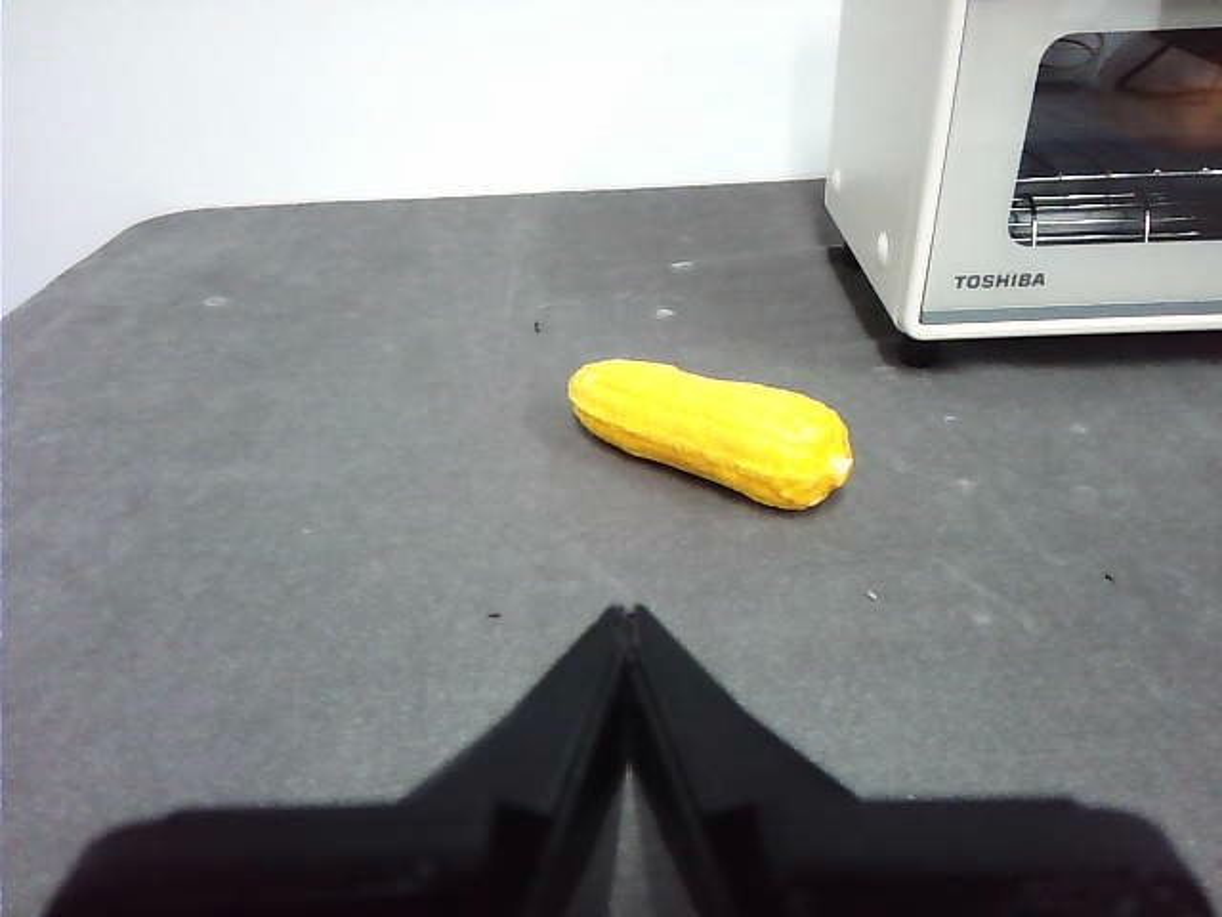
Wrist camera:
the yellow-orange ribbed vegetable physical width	4.0 centimeters
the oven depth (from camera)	37.5 centimeters
